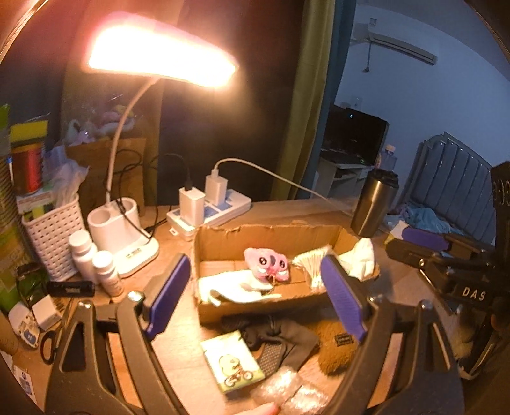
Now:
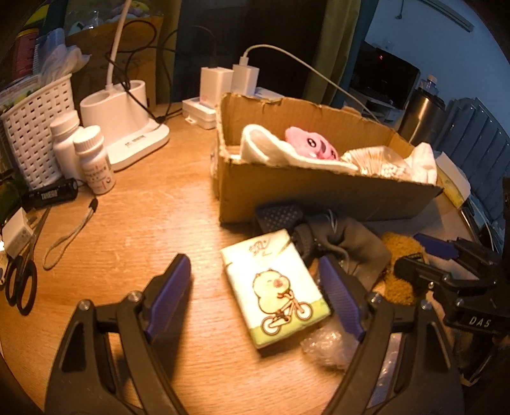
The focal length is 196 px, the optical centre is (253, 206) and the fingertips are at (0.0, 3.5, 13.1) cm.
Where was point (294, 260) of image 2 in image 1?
[243, 348]
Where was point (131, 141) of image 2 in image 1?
[131, 253]
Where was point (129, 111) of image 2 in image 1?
[126, 229]
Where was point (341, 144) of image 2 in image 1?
[292, 249]
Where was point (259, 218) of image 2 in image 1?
[223, 324]
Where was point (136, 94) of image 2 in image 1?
[131, 217]
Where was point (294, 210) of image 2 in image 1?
[243, 320]
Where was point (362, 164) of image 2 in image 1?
[307, 264]
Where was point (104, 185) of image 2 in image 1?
[117, 291]
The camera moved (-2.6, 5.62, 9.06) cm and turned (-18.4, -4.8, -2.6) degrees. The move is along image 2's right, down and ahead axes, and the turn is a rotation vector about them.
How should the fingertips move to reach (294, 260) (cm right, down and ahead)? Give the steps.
Same point in image 1: (243, 348)
Lens distortion: too large to triangulate
Estimated depth ≈ 11.4 cm
Right of the camera ≈ 2.5 cm
Down from the camera ≈ 3.3 cm
From the fingertips = (right, down, depth) − fingertips = (2.5, 3.3, 11.4) − (0.0, 3.5, 13.1) = (2.5, -0.2, -1.7) cm
Is that point where the fingertips would close? maybe
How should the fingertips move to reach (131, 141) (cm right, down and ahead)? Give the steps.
Same point in image 1: (131, 253)
Lens distortion: too large to triangulate
Estimated depth ≈ 19.3 cm
Right of the camera ≈ -14.7 cm
Down from the camera ≈ -7.8 cm
From the fingertips = (right, down, depth) − fingertips = (-14.7, -7.8, 19.3) − (0.0, 3.5, 13.1) = (-14.7, -11.3, 6.2) cm
Is that point where the fingertips would close? no
